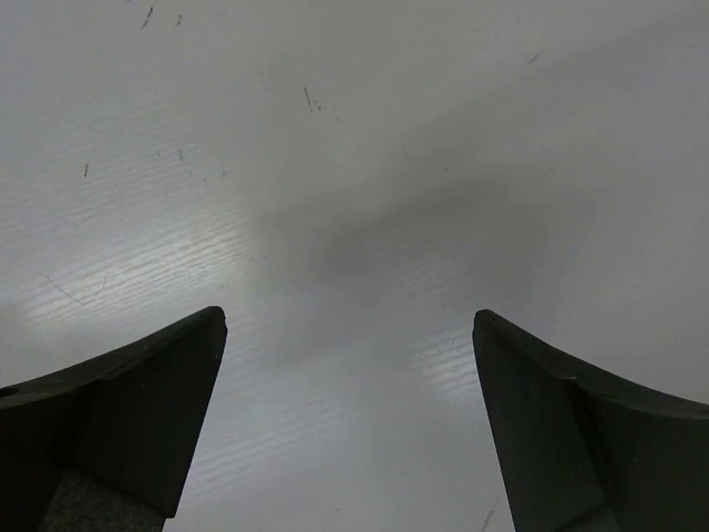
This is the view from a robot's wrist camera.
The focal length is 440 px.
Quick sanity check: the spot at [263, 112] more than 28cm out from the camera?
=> no
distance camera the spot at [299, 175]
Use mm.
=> 224mm
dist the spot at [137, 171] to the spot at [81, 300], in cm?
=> 7.3cm
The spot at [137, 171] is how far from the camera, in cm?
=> 21.6cm
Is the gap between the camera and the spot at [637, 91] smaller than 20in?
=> yes
